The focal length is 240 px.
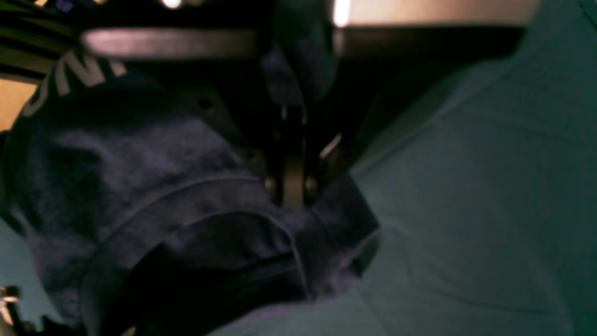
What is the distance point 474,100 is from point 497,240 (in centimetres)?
11.1

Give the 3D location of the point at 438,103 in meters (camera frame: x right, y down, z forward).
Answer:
(0.110, -0.050, 0.193)

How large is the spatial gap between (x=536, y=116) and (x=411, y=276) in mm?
156

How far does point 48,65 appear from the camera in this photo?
0.814 ft

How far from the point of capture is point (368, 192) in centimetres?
20.1

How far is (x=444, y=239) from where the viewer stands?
20.0cm

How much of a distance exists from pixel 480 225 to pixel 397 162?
7.9cm

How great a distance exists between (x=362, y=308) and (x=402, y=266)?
0.05 meters

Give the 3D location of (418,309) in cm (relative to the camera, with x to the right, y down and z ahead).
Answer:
(9.8, 11.6, 20.5)

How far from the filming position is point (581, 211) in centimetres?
19.3

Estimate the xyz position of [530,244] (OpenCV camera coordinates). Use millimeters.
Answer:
(183, 61, 196)

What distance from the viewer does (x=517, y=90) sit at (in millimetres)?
189

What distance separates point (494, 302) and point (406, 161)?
0.434 ft

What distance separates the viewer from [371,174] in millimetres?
200

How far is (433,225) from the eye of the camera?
19.9cm

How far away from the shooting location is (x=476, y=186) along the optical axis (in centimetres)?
19.5

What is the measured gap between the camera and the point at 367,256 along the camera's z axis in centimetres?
20.4

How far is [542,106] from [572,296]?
0.535 ft
